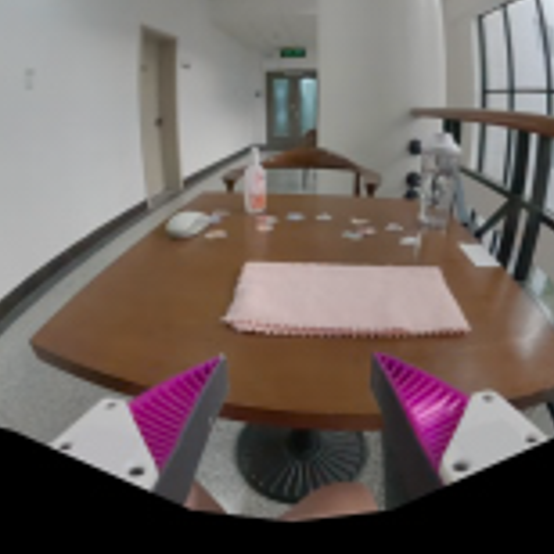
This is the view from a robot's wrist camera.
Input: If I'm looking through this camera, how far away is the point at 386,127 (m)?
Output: About 1.46 metres.
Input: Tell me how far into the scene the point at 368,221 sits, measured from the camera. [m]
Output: About 0.65 metres.
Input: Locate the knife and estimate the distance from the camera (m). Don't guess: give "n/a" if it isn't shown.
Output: n/a
